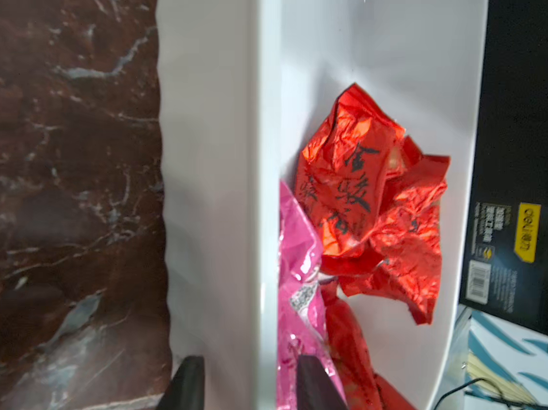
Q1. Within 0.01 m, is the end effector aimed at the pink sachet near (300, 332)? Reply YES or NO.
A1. NO

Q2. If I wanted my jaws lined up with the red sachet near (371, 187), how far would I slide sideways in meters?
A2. 0.057 m right to line up with the red sachet near (371, 187).

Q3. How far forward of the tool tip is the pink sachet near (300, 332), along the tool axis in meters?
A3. 0.026 m ahead.

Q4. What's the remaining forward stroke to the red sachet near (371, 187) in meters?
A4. 0.072 m.

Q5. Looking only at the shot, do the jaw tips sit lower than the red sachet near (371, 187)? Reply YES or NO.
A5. YES.

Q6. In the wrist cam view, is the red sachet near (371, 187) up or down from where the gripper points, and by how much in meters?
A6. You need 0.019 m up.

